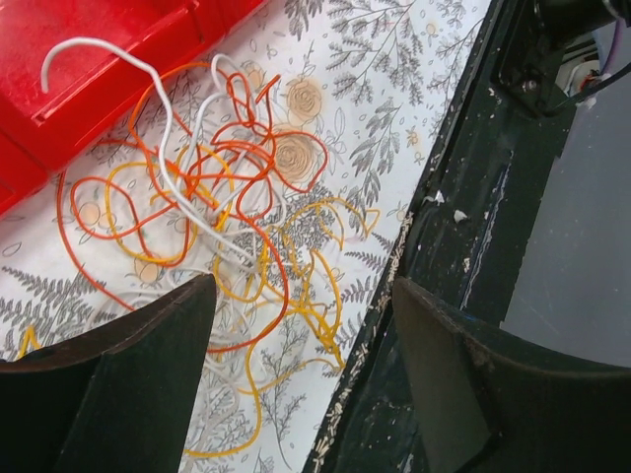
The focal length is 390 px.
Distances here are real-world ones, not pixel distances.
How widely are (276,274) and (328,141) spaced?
103mm

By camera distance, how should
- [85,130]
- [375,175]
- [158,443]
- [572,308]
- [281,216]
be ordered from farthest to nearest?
[572,308], [375,175], [281,216], [85,130], [158,443]

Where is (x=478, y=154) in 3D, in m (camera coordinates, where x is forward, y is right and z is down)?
(0.346, 0.154, -0.077)

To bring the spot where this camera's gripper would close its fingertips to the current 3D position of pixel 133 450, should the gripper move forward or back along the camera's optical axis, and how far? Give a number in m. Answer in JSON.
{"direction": "back", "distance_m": 0.069}

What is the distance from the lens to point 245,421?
0.253 metres

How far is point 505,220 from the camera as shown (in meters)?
0.357

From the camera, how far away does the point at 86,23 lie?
8.39 inches

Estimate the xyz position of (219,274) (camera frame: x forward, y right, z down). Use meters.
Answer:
(0.247, -0.056, 0.022)

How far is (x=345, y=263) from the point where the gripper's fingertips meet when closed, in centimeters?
13.9

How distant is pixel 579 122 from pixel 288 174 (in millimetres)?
340

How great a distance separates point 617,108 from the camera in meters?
0.433

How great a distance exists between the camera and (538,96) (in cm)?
36.9

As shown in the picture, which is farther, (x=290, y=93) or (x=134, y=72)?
(x=290, y=93)

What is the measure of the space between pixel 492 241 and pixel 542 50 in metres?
0.195

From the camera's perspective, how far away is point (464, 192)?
1.112ft

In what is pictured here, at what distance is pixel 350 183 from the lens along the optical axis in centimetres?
28.7

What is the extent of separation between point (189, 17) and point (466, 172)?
25.3 centimetres

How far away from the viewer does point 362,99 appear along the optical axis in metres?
0.292

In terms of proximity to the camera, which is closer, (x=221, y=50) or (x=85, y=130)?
(x=85, y=130)

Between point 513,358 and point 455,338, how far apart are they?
16 millimetres

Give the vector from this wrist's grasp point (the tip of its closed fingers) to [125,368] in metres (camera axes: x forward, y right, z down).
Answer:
(-0.073, -0.035, 0.007)

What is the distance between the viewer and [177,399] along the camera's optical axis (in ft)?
0.352

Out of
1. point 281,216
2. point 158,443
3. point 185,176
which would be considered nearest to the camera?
point 158,443

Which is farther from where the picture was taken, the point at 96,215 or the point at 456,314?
the point at 96,215

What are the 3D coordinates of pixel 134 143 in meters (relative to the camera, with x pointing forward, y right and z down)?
(0.226, -0.102, -0.057)

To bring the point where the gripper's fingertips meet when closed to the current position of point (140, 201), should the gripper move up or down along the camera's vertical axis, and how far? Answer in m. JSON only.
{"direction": "up", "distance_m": 0.041}

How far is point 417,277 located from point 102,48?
269 mm
